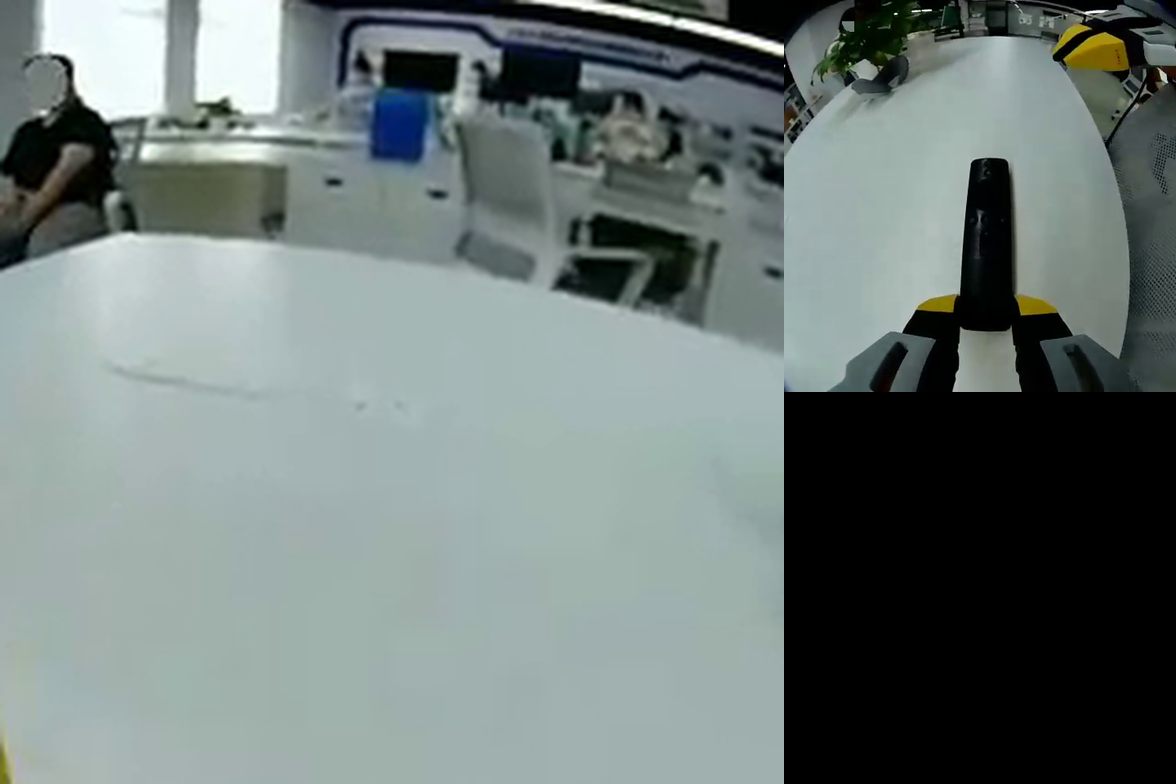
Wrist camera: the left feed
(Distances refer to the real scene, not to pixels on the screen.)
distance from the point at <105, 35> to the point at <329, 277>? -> Best guess: 450cm.
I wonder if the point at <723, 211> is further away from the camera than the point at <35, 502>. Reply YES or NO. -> YES.
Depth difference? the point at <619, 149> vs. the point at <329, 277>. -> It's 363cm deeper.
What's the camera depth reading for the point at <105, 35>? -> Estimated at 451cm.
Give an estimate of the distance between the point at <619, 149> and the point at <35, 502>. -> Roughly 484cm.
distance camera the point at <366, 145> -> The camera is 344cm from the point at <366, 145>.
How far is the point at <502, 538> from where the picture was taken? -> Close to 45cm.
